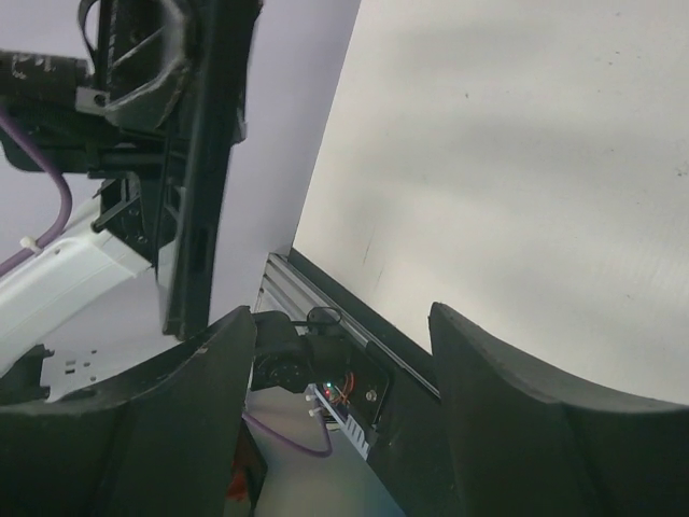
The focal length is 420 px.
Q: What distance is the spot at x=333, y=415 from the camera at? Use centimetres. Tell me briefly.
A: The z-distance from the camera to the spot at x=333, y=415 is 58.3 centimetres.
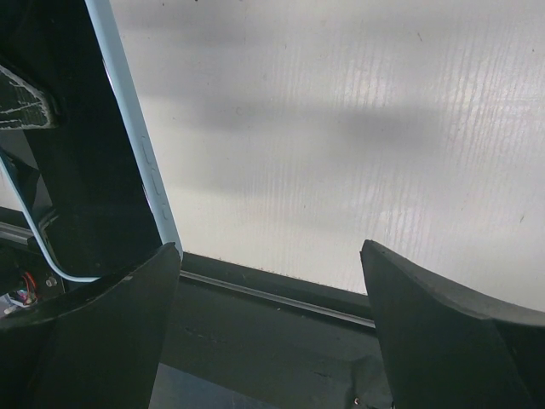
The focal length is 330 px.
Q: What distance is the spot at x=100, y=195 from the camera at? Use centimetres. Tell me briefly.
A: The z-distance from the camera to the spot at x=100, y=195 is 14.7 centimetres.
